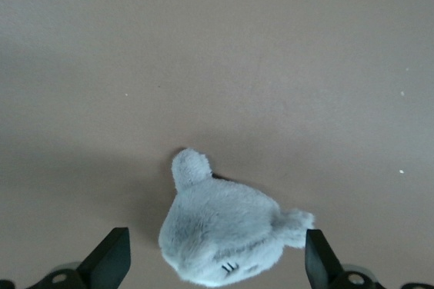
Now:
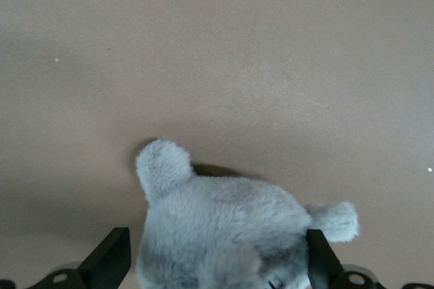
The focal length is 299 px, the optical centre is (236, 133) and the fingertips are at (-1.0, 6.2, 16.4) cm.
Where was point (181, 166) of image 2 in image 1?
[198, 170]
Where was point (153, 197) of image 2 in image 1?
[179, 188]
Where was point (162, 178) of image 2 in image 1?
[184, 178]
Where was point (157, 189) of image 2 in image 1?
[180, 184]
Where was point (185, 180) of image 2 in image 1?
[199, 181]
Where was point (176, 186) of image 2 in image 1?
[192, 184]
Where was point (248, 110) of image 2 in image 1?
[254, 126]
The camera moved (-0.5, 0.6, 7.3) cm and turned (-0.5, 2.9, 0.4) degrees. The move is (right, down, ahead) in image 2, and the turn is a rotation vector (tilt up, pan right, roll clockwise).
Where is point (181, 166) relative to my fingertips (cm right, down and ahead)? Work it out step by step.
Match in image 1: (198, 170)
Lens distortion: small
Corrected for the turn = (198, 170) rotated by (0.5, -2.9, -0.4) degrees = (183, 168)
Parallax in x = 183 - 181 = 2 px, too small to triangulate
Depth by eye ≈ 16.6 cm
Right of the camera = (x - centre x) * depth / focal length = (181 - 236) * 16.6 / 299 = -3.1 cm
Down from the camera = (y - centre y) * depth / focal length = (166 - 133) * 16.6 / 299 = 1.8 cm
Offset = (right, down, depth) - fingertips = (-3.1, 1.8, 16.6) - (-1.0, 6.2, 16.4) = (-2.1, -4.4, 0.2) cm
If I closed now, would that point be between the fingertips? no
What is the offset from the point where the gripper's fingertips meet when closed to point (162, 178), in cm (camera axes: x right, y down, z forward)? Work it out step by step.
Match in image 1: (184, 178)
Lens distortion: small
Corrected for the turn = (184, 178) rotated by (0.5, -2.9, -0.4) degrees = (169, 176)
Parallax in x = 169 - 162 = 7 px, too small to triangulate
Depth by eye ≈ 15.9 cm
Right of the camera = (x - centre x) * depth / focal length = (162 - 236) * 15.9 / 299 = -3.9 cm
Down from the camera = (y - centre y) * depth / focal length = (178 - 133) * 15.9 / 299 = 2.4 cm
Offset = (right, down, depth) - fingertips = (-3.9, 2.4, 15.9) - (-1.0, 6.2, 16.4) = (-2.9, -3.8, -0.5) cm
If I closed now, would that point be between the fingertips? no
